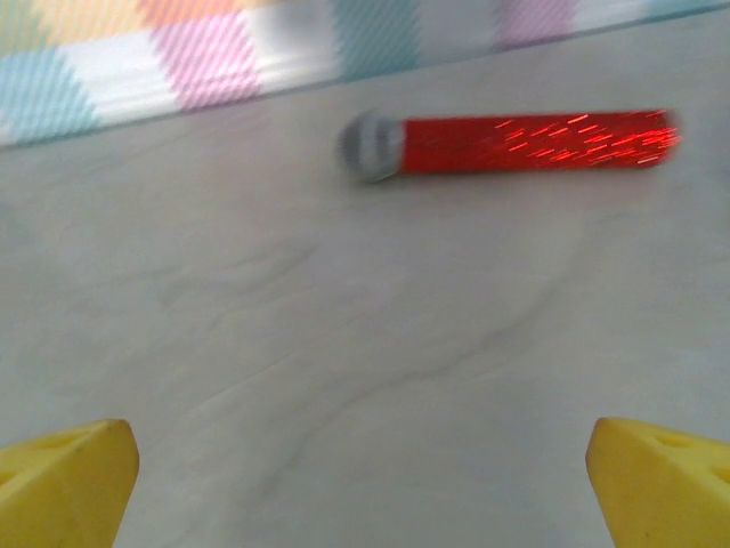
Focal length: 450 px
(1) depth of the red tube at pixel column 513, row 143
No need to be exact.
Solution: Approximately 31 centimeters.
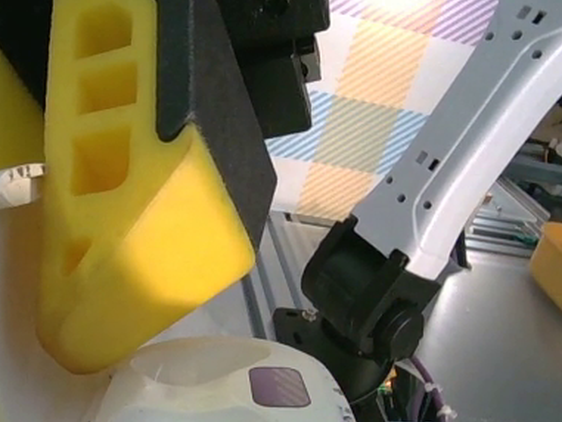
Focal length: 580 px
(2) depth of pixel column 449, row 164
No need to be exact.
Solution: Approximately 39 centimeters.
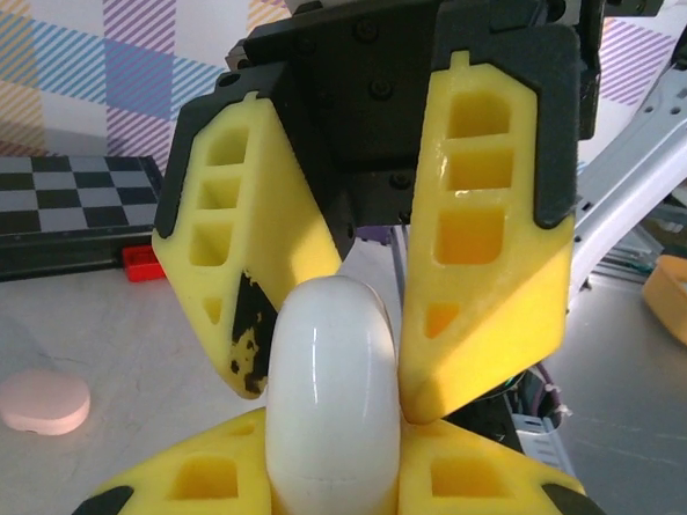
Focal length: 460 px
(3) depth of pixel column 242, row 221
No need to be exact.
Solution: Approximately 9 centimeters.
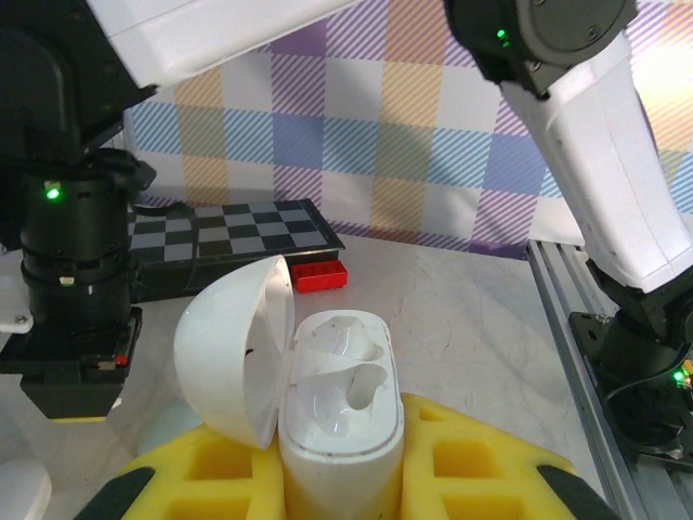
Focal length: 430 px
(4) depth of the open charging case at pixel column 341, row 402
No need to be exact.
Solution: Approximately 7 centimeters.
